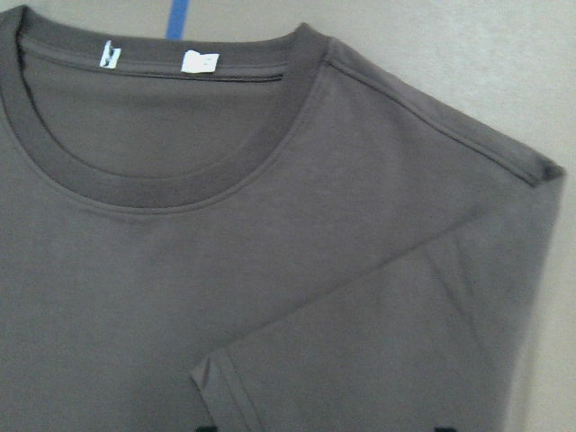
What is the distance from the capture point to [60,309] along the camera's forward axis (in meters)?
0.233

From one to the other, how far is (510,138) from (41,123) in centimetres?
26.5

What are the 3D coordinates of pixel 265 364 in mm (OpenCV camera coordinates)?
(-12, 78, 219)

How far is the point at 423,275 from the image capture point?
0.216m

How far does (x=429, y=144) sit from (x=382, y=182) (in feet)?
0.106

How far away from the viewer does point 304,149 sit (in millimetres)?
229

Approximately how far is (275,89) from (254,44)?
30 mm

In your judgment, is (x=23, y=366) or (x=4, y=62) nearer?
(x=23, y=366)

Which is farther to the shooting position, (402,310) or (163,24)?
(163,24)

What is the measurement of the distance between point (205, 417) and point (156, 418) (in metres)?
0.027

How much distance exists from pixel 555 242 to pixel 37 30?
1.045 feet

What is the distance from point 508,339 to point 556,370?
2.7 centimetres

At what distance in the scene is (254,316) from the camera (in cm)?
22.2

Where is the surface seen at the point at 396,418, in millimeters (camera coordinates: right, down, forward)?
(54, 103, 210)

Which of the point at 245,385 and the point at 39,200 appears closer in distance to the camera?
the point at 245,385

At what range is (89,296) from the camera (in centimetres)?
23.2

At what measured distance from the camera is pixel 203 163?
0.234 meters

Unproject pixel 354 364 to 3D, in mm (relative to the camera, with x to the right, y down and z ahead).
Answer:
(33, 77, 214)

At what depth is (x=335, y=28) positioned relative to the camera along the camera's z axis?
0.767 feet

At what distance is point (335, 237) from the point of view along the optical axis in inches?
8.74

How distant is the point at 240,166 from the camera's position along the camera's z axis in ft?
0.760
